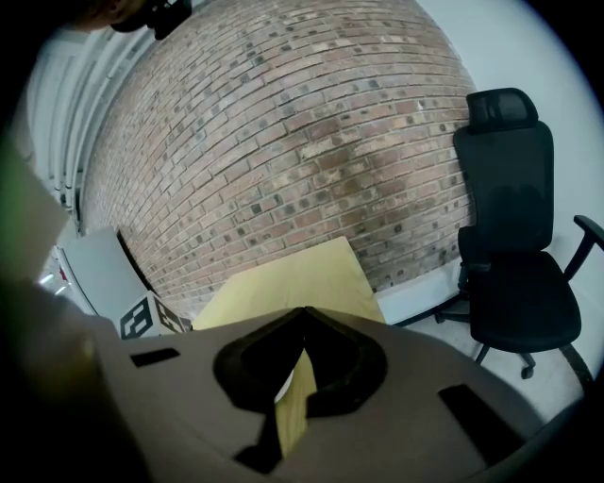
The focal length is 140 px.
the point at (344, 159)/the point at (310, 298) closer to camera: the point at (310, 298)
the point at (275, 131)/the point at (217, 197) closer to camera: the point at (275, 131)
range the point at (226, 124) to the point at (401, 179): 74.4 cm
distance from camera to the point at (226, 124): 44.7 cm
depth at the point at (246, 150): 48.6 cm
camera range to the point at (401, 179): 47.9 cm
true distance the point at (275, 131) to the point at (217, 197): 37.0 cm
